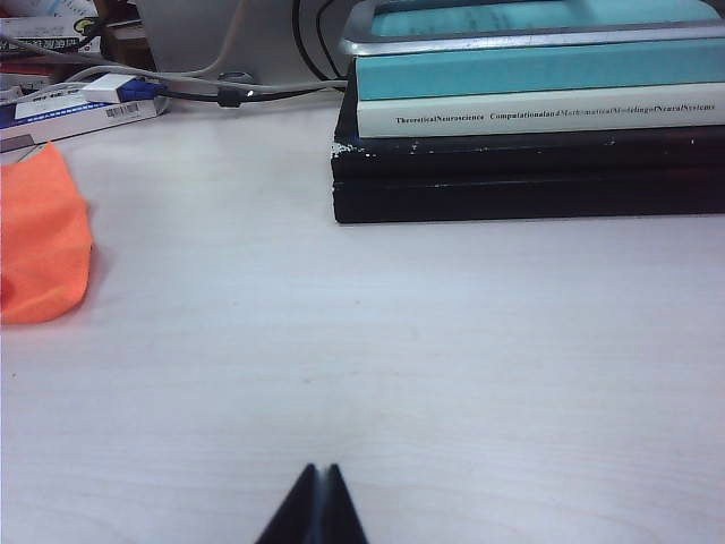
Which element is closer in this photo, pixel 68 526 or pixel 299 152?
pixel 68 526

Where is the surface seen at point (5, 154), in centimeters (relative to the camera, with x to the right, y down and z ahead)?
(-36.1, -11.5, 51.2)

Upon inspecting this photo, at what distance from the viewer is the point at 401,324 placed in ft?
0.932

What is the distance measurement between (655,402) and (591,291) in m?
0.077

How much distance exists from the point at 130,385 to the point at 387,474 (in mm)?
141

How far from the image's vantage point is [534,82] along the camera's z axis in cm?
34.5

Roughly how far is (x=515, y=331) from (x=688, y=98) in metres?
0.204

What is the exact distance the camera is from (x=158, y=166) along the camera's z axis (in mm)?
466

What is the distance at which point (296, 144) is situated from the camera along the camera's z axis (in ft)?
1.571

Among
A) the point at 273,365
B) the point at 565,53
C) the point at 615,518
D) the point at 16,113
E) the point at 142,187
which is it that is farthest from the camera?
the point at 16,113

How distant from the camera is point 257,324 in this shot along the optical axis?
29.3 centimetres

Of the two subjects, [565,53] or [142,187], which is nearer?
[565,53]

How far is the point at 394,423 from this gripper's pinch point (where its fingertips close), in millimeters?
144

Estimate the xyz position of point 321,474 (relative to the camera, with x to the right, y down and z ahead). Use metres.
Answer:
(-0.020, 0.086, 0.218)

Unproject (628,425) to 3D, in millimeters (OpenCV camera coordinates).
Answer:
(113, 67, 225)

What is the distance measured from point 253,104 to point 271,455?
1.438 ft

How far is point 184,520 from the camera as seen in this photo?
0.678 ft

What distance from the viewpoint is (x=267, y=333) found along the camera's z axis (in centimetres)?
28.6

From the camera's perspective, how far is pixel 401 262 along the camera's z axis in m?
0.329

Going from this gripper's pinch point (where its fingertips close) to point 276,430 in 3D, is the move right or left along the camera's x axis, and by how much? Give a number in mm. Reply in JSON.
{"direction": "left", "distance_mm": 33}

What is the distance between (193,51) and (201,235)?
30.5cm

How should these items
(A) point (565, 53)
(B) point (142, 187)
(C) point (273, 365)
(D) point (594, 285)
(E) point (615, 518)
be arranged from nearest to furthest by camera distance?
(E) point (615, 518) → (C) point (273, 365) → (D) point (594, 285) → (A) point (565, 53) → (B) point (142, 187)

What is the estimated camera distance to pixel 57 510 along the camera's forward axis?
0.213 metres

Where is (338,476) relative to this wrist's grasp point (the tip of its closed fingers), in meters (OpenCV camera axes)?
(-0.004, 0.049, 0.119)

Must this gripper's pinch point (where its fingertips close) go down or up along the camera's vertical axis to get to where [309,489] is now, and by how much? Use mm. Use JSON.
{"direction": "down", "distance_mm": 52}

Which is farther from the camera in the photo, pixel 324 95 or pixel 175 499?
pixel 324 95

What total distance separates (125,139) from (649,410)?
1.656 ft
